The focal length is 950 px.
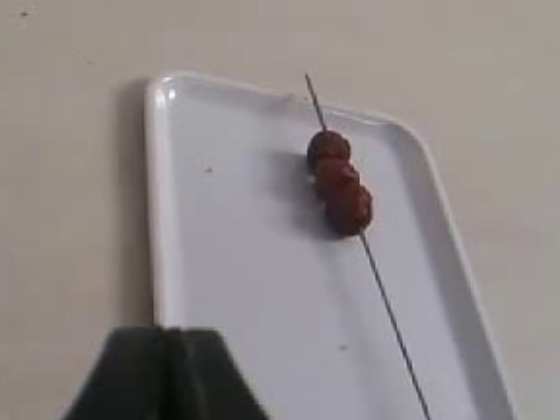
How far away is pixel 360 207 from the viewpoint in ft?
1.81

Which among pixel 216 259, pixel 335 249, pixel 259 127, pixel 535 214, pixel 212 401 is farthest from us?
pixel 535 214

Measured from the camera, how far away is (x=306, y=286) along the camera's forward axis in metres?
0.53

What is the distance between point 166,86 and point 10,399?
0.779 feet

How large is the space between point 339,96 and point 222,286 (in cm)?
20.4

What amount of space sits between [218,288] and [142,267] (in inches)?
1.63

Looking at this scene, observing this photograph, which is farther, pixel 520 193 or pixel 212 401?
pixel 520 193

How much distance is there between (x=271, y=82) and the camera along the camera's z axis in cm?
63.7

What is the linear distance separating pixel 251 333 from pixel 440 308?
0.408 ft

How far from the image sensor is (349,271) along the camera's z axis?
550 mm

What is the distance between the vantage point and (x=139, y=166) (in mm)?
538

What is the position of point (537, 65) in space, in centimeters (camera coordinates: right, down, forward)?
(20.1, -11.5, 78.3)

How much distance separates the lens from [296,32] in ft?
2.25

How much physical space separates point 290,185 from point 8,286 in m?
0.19

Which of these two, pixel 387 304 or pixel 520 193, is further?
pixel 520 193

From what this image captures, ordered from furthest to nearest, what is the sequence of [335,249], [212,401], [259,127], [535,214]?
1. [535,214]
2. [259,127]
3. [335,249]
4. [212,401]

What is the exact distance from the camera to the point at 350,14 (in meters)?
0.73

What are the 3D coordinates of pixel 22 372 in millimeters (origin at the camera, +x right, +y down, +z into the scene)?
(-115, 73, 425)

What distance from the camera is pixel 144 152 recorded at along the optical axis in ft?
1.79

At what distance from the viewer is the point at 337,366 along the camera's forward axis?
502 mm

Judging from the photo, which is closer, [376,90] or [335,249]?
[335,249]

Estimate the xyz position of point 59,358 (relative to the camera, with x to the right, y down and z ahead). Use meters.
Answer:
(-0.101, 0.069, 0.437)

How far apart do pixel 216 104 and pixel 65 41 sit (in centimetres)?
10.3
